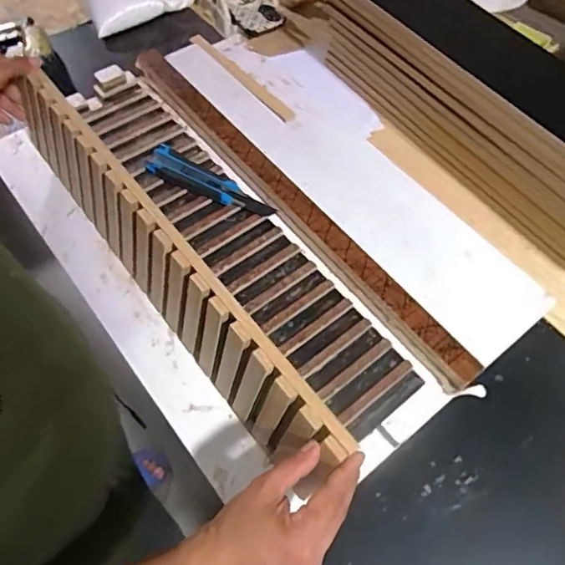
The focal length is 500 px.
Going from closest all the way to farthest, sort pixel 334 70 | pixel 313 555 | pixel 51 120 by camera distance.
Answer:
pixel 313 555
pixel 51 120
pixel 334 70

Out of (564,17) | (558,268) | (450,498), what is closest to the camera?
(450,498)

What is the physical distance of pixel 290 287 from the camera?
0.571m

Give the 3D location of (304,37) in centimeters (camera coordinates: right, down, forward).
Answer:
(3.7, -41.4, 84.9)

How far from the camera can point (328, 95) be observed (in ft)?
2.509

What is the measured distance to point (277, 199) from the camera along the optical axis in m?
0.618

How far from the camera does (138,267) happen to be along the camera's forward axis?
56.0 centimetres

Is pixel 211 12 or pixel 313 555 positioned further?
pixel 211 12

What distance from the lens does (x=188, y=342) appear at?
537 mm

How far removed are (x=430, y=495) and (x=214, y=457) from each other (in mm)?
216

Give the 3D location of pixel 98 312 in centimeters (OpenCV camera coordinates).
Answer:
(-20.6, 3.3, 56.3)

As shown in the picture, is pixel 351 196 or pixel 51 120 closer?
pixel 51 120

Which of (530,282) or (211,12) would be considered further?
(211,12)

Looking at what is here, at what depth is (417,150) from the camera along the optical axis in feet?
2.420

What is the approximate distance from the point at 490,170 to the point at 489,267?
13.7 cm

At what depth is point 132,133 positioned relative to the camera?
0.680 m

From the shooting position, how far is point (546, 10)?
905 millimetres

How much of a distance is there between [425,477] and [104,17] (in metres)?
0.817

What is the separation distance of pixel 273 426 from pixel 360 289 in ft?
0.633

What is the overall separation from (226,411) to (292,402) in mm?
127

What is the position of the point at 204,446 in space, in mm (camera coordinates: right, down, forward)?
(-77, 161, 494)

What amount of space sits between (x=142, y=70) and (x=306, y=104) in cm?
24.2

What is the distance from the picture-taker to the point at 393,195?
66.2 cm
